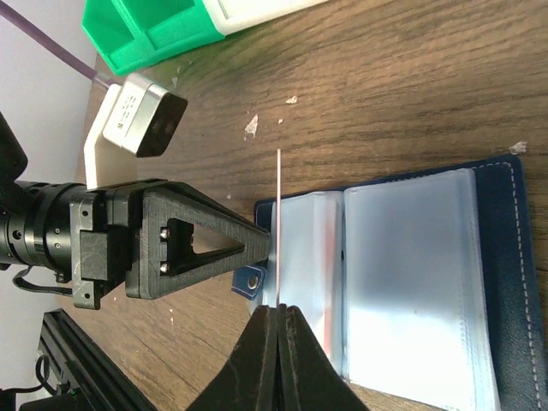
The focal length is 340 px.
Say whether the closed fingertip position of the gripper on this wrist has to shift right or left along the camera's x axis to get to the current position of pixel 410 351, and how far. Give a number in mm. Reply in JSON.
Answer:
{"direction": "right", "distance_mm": 58}

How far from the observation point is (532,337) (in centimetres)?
12.3

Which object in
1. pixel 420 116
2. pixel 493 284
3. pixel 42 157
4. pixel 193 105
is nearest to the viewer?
pixel 493 284

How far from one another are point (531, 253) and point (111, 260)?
0.192 metres

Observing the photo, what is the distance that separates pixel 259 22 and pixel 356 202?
148 mm

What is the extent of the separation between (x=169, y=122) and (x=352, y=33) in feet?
0.408

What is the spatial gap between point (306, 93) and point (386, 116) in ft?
0.216

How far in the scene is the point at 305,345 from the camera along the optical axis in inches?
2.74

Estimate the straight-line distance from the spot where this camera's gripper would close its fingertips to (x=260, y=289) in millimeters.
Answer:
119

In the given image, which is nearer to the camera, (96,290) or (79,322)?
(96,290)

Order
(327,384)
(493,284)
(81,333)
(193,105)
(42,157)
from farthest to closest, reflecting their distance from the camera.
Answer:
1. (42,157)
2. (81,333)
3. (193,105)
4. (493,284)
5. (327,384)

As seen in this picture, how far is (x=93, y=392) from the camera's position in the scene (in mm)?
407

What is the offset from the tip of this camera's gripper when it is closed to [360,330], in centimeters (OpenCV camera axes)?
(4.1, 2.6, 6.5)

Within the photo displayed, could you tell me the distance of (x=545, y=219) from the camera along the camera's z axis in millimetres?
126

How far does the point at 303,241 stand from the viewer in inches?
7.62

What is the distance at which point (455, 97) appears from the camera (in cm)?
15.6

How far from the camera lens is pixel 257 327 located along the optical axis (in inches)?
3.08

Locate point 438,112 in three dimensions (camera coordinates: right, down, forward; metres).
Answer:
(0.081, -0.045, 0.161)

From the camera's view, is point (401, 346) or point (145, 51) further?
point (145, 51)

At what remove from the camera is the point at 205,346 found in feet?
0.876

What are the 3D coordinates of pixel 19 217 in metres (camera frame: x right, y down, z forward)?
(-0.155, 0.008, 0.203)

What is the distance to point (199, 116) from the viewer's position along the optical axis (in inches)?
12.74

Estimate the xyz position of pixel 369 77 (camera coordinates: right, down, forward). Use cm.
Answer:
(5.6, -7.4, 19.2)

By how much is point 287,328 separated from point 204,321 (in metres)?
0.213

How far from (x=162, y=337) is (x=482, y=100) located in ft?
1.027

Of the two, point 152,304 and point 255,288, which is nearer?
point 255,288

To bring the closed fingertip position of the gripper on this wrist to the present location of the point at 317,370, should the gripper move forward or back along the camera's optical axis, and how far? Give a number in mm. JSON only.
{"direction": "back", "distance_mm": 35}
